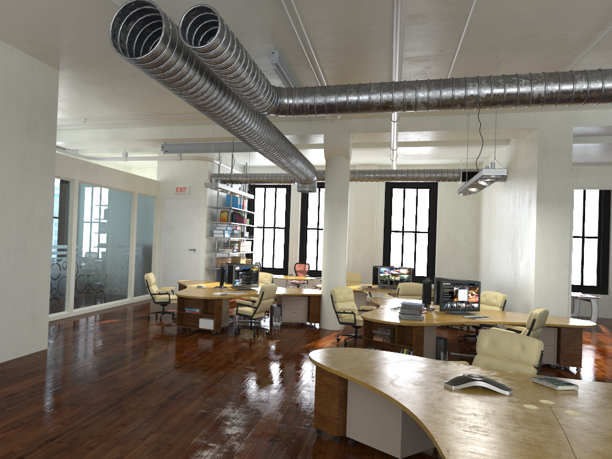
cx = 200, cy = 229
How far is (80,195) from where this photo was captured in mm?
12103

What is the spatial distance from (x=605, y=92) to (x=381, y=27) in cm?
237

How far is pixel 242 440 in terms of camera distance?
4.89 metres

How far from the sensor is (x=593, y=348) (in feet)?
33.9

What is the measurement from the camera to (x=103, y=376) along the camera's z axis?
22.7 ft

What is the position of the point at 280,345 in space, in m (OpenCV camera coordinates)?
(1.42, 2.06, 9.38)

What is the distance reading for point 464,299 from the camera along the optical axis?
891cm

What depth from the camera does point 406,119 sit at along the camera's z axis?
34.9 feet

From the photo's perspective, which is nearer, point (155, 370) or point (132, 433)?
point (132, 433)

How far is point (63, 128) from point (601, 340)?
512 inches

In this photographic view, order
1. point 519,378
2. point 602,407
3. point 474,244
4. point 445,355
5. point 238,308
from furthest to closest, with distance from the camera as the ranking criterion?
point 474,244
point 238,308
point 445,355
point 519,378
point 602,407

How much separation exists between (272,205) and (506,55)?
17.5 m

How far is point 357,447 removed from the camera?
4840 millimetres

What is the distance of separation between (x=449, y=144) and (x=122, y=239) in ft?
27.9

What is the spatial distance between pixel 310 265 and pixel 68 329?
16171mm

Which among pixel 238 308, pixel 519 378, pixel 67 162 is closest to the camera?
pixel 519 378

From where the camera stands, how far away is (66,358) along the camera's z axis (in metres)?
7.79

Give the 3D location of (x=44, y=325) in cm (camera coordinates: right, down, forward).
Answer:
(-245, 151, 833)

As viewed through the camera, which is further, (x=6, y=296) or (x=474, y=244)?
(x=474, y=244)

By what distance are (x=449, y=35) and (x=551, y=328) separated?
199 inches

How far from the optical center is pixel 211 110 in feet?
20.2

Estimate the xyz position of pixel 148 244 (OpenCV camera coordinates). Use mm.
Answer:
(-1515, 447, 15561)
